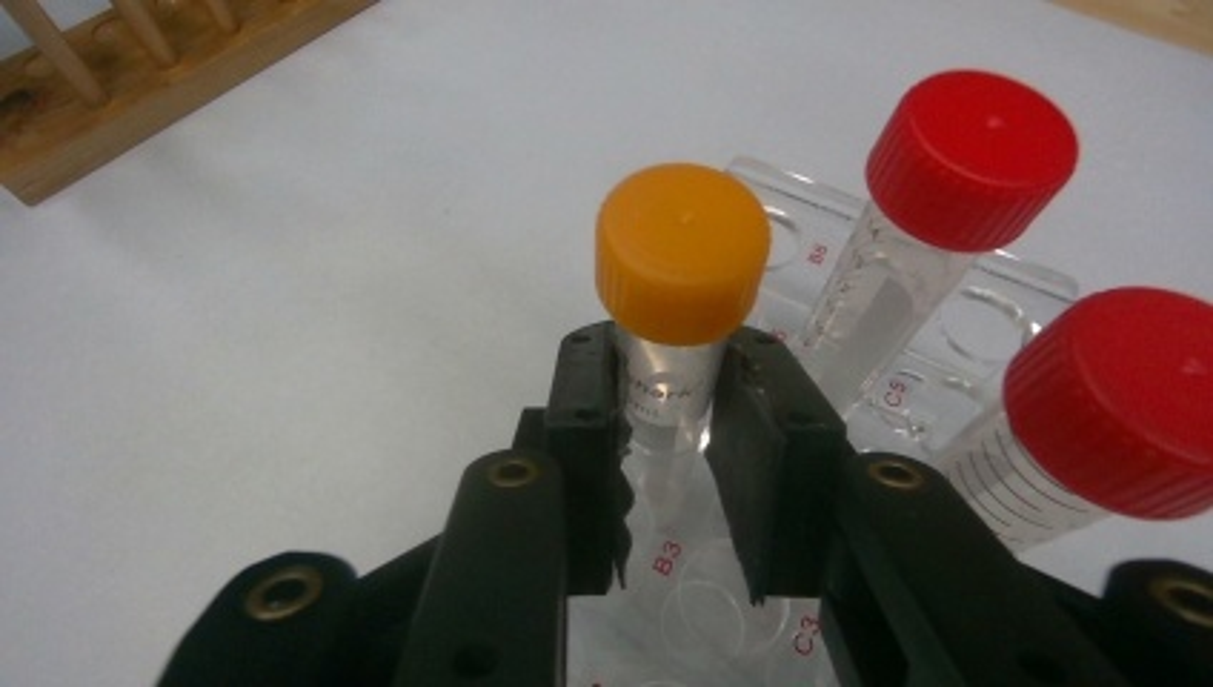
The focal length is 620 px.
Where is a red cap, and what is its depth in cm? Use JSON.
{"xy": [974, 153], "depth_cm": 7.0}
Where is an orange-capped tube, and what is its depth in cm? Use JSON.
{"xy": [685, 233], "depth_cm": 5.7}
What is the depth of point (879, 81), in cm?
27.4
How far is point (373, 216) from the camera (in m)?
0.233
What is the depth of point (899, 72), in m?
0.277
